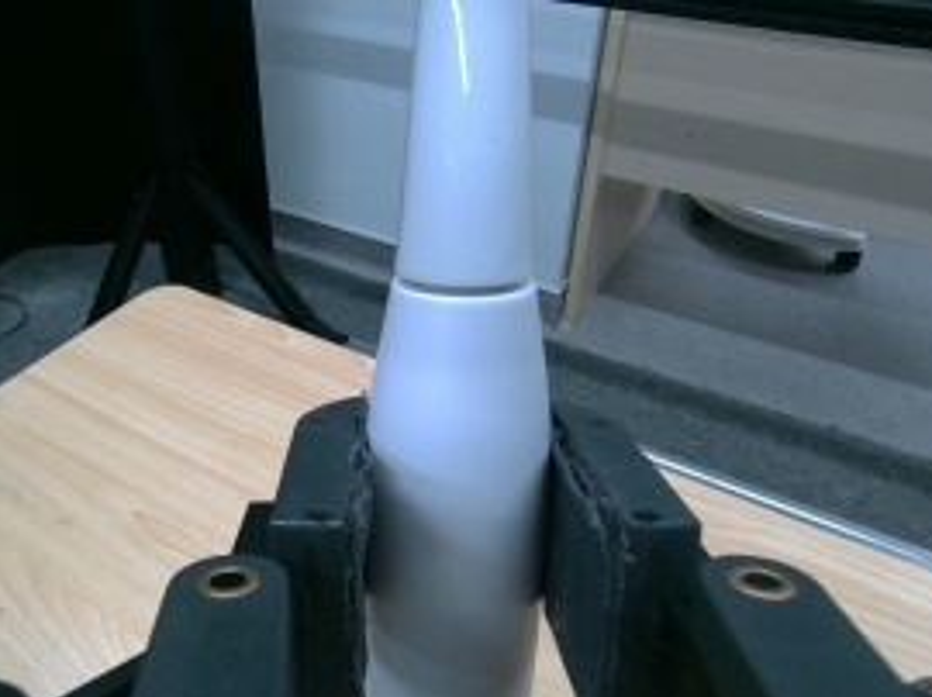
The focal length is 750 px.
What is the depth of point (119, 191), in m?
1.672
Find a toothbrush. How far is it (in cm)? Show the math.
Pixel: (460, 429)
Endpoints: (367, 413), (550, 415)
Size in the image = √((550 − 367)² + (415 − 413)²) = 183 px
Physical size ≈ 2.2 cm
Depth = focal length × physical size / size in the image = 750 × 2.2 / 183 = 9.0 cm
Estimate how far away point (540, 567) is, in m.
0.094
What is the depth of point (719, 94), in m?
1.117
